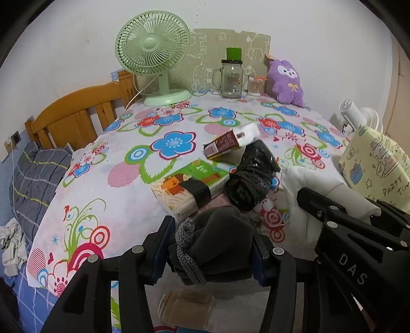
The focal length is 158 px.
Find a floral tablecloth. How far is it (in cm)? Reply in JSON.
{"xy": [128, 158], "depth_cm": 24.4}
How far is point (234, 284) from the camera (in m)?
0.112
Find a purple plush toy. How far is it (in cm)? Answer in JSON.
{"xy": [285, 82], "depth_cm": 44.5}
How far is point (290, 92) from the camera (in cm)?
45.0
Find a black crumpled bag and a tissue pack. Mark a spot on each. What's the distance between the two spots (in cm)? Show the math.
Black crumpled bag: pixel (253, 176), depth ≈ 15.8 cm
Tissue pack: pixel (189, 187), depth ≈ 15.0 cm
Difference across the image ≈ 6.6 cm
Depth difference = 15.8 - 15.0 = 0.8 cm
Distance = √(difference across the image² + depth difference²) = √(6.6² + 0.8²) = 6.6 cm
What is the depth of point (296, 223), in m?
0.125
